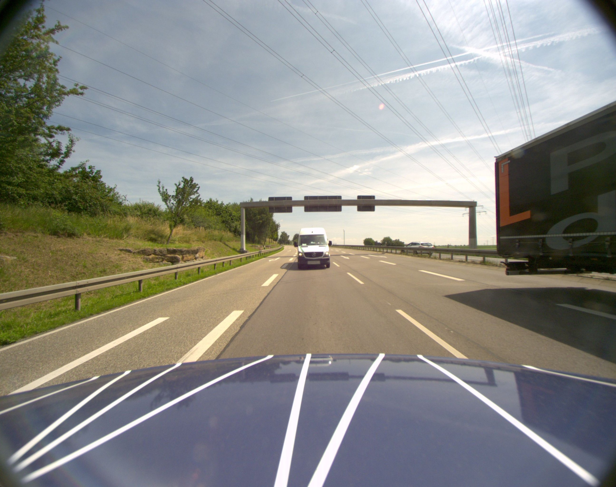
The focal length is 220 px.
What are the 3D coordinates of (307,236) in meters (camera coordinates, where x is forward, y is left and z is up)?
(14.27, 0.11, 0.62)

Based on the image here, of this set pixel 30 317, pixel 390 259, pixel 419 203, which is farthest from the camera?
pixel 419 203

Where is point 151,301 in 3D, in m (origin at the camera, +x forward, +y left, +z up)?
(6.79, 4.96, -1.75)

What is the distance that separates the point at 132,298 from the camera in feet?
22.4

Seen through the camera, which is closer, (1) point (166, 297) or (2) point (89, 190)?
(1) point (166, 297)

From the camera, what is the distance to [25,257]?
24.0 ft

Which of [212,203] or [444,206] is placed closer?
[444,206]

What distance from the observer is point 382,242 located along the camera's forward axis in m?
27.8

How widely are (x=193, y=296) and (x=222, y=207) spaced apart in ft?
91.9

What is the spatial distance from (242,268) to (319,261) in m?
6.10

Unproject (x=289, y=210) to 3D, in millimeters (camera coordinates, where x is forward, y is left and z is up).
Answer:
(27695, 2479, 4576)

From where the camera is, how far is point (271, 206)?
26.2 metres

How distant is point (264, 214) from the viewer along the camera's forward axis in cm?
3687

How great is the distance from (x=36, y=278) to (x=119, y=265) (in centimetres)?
325

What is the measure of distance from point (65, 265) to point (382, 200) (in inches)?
1035

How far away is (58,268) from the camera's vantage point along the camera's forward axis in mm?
7723

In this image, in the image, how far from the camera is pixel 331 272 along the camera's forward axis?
12.0 m

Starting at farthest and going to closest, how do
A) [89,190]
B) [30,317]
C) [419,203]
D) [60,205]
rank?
[419,203] → [89,190] → [60,205] → [30,317]

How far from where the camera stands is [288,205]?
26.3 metres

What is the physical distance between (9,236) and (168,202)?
8149 mm

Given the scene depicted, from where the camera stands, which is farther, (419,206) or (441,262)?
(419,206)

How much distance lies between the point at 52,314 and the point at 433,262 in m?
18.3

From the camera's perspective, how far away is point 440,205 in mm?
26248
